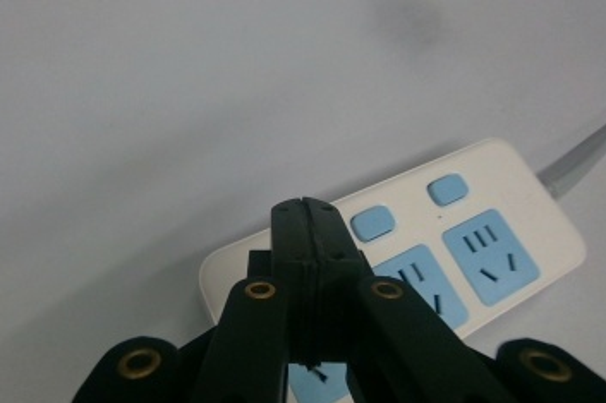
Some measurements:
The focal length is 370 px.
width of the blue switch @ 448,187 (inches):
0.5
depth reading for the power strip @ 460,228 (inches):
6.3
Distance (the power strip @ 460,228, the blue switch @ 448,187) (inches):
0.8
